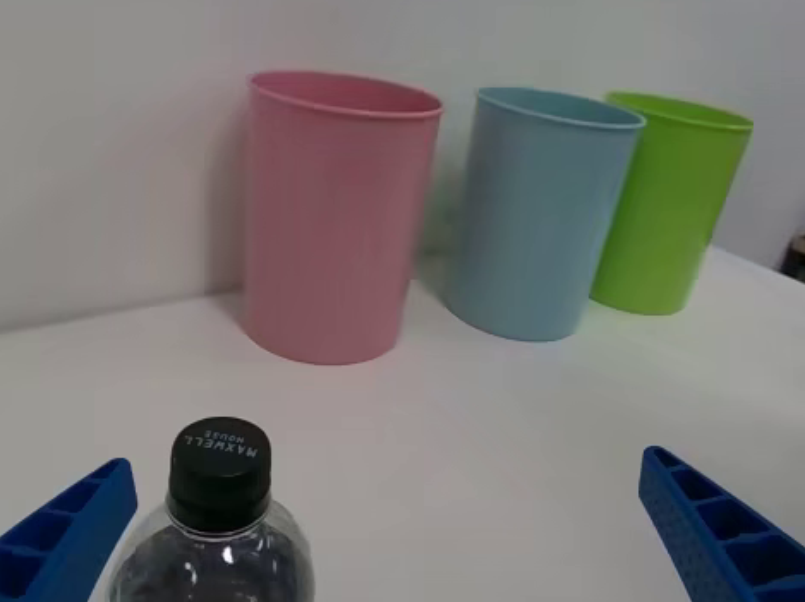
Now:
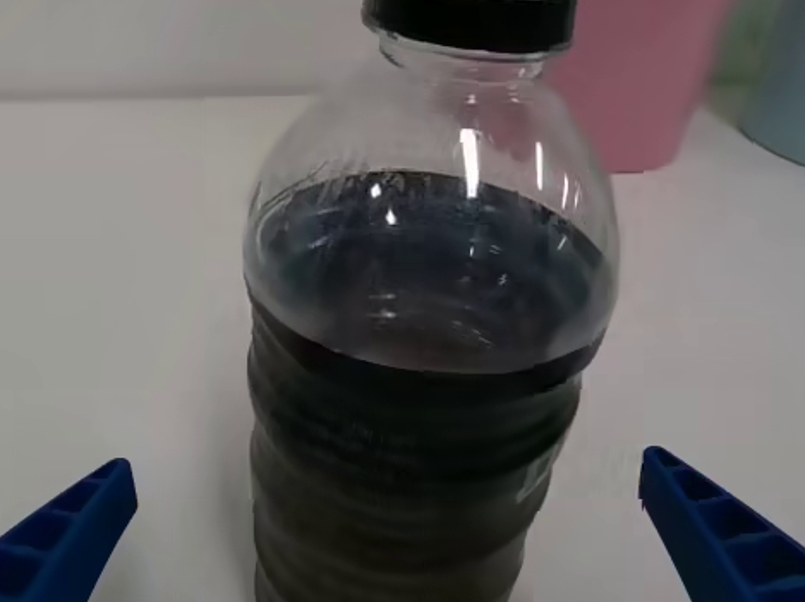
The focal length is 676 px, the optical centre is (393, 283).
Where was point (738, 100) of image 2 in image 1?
[443, 269]
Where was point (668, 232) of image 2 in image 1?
[392, 415]
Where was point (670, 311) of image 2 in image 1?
[394, 489]
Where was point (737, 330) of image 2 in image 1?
[439, 495]
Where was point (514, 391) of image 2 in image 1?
out of view
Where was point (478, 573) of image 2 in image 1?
out of view
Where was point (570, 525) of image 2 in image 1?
out of view
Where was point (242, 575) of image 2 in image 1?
out of view
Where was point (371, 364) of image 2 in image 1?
out of view
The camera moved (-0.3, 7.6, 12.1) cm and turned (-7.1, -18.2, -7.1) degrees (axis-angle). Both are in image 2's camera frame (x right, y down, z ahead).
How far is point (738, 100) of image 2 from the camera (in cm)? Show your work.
Same point in image 1: (443, 269)
Lens distortion: small
With the camera's turn undone = (443, 269) rotated by (7.1, 18.2, 7.1) degrees = (681, 201)
Disparity in y = 201 - 100 = 101 px
Pixels from centre = 201 - 283 = -82 px
Depth = (focal length * move down - pixels from centre * move ahead) / disparity = (676 * 7.6 - (-82) * 12.1) / 101 = (5137.6 - (-992.2)) / 101 = 6129.8 / 101 = 60.7 cm
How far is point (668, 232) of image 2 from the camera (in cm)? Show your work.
Same point in image 1: (392, 415)
Lens distortion: small
With the camera's turn undone = (392, 415) rotated by (7.1, 18.2, 7.1) degrees = (600, 346)
Disparity in y = 346 - 232 = 114 px
Pixels from centre = 346 - 283 = 63 px
Depth = (focal length * move down - pixels from centre * move ahead) / disparity = (676 * 7.6 - 63 * 12.1) / 114 = (5137.6 - 762.3) / 114 = 4375.3 / 114 = 38.4 cm
